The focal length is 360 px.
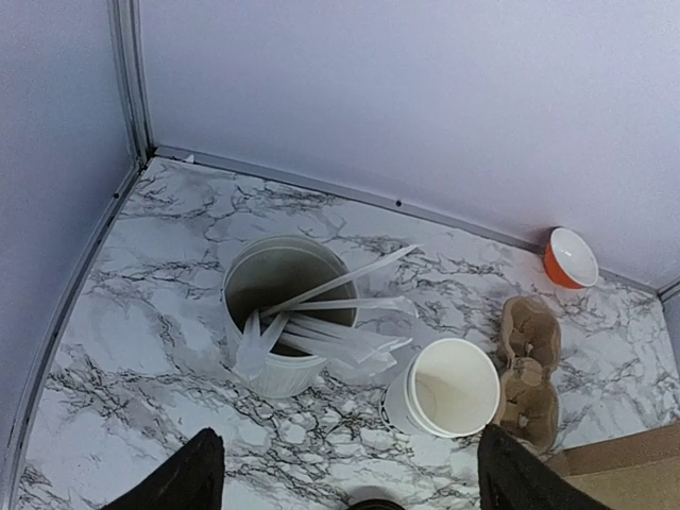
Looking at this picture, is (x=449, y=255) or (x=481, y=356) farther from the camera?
(x=449, y=255)

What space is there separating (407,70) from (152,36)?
1.112 feet

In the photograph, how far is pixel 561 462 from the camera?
0.368m

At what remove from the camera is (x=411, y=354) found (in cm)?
42.9

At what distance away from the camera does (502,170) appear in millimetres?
494

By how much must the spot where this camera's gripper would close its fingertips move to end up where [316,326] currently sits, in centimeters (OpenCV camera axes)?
(-2.4, -0.3, 18.2)

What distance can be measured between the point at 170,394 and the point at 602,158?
65.7 cm

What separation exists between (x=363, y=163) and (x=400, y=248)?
138mm

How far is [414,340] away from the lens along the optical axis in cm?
44.0

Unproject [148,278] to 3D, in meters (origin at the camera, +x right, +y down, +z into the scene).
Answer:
(-0.242, 0.021, 0.393)

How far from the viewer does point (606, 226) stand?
1.791 feet

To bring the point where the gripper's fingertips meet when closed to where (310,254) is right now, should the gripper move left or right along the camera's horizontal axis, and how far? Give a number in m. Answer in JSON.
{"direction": "left", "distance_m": 0.032}

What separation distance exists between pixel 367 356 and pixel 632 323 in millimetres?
695

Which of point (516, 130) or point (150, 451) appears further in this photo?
point (516, 130)

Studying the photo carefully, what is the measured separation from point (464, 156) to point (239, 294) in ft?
1.205

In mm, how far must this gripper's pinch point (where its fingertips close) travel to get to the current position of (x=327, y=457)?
292

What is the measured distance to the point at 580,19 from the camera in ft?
0.935

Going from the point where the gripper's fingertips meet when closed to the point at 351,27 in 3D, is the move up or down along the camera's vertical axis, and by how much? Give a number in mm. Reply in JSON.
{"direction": "up", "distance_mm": 322}

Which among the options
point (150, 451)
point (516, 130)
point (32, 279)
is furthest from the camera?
point (516, 130)

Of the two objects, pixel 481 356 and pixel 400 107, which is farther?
pixel 400 107

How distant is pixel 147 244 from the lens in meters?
0.415

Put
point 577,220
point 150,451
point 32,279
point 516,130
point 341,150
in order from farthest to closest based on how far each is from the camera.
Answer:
1. point 577,220
2. point 341,150
3. point 516,130
4. point 32,279
5. point 150,451

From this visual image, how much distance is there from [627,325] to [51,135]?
3.217 feet

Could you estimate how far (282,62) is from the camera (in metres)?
0.397

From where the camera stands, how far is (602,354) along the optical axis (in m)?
0.507

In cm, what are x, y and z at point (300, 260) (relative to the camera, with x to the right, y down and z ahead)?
(-4.2, -0.1, 32.3)

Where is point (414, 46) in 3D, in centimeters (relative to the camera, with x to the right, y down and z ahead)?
(8.0, -25.1, 36.2)
